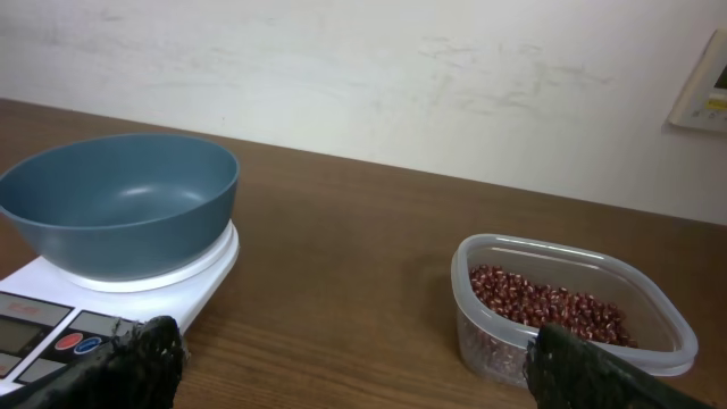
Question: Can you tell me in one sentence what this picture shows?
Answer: A blue bowl sits on a white digital scale on a brown wooden table, across from a clear plastic container of small dark red beans or beads, with the dark tips of a gripper at the bottom edge.

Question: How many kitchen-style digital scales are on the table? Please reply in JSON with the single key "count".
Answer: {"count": 1}

Question: What distance separates the spot at pixel (142, 299) from the camera?
Answer: Maybe 286 mm.

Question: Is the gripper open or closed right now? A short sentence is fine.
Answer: The gripper is open.

Question: What's the distance from my viewpoint to the wall plate at (709, 78)?
Answer: 485 mm from the camera.

Question: For the spot at pixel (637, 195) and the spot at pixel (106, 243), which is farther from the camera?
Answer: I'd go with the spot at pixel (637, 195).

